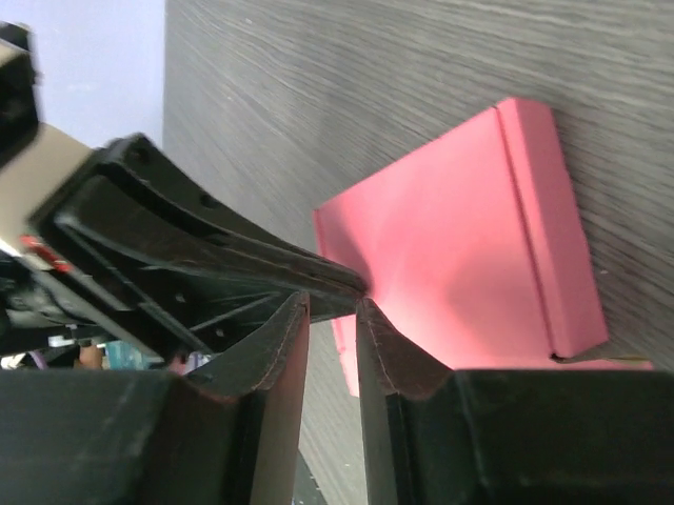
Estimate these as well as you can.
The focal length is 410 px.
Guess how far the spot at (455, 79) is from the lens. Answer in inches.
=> 6.7
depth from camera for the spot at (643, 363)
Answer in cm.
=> 12.5
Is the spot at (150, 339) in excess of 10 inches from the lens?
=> no
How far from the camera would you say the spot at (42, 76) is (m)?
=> 0.554
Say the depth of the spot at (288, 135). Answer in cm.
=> 29.7
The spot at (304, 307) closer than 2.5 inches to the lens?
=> no
